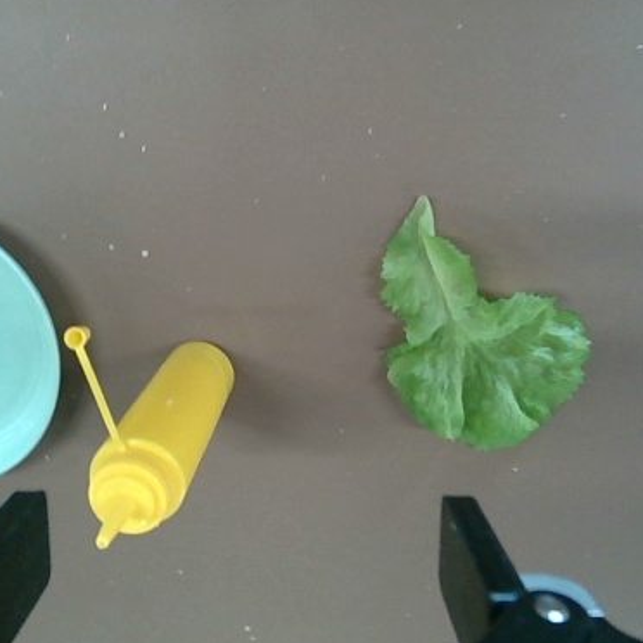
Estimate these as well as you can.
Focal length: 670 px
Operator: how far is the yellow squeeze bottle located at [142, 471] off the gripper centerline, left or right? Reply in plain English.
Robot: It comes to 5.8 centimeters left.
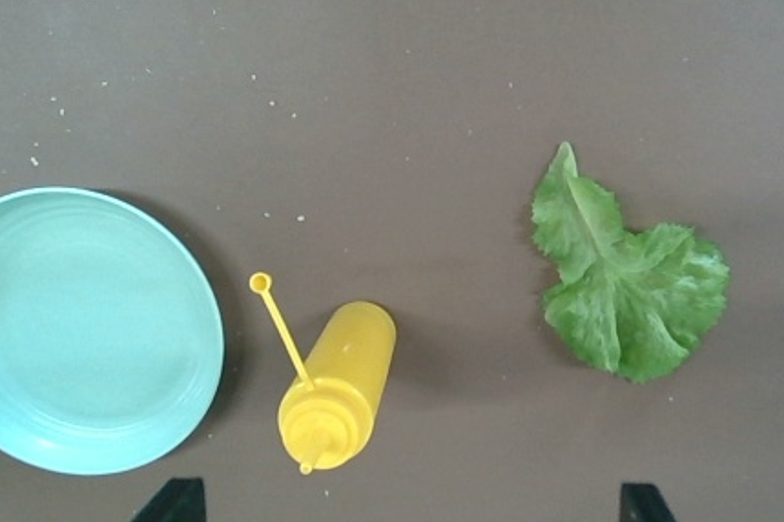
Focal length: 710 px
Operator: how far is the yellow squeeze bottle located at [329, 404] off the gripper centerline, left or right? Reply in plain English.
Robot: It comes to 5.3 centimeters left.
